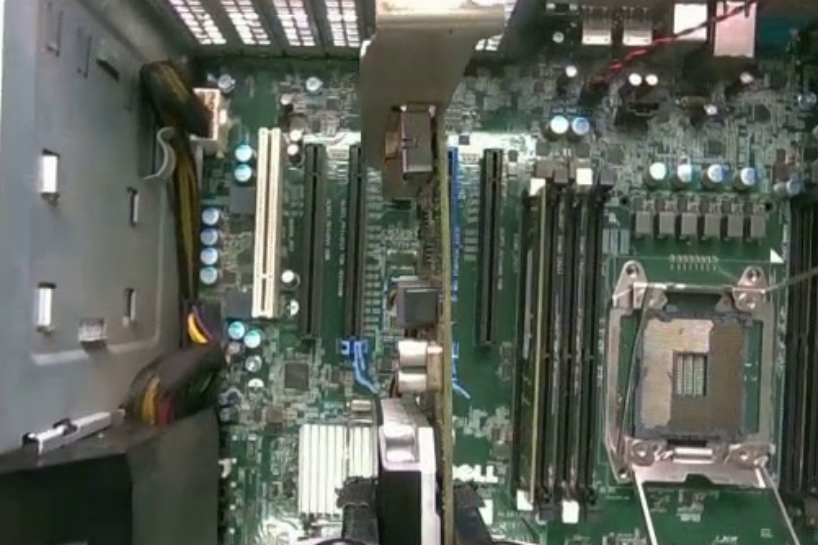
(1) How far should the jaws open to grab the empty CPU socket at (694, 376)? No need to be exact.
Solution: 8 centimetres
(2) Pick the nearer of the empty CPU socket at (694, 376) and the gpu at (409, 524).
Solution: The gpu
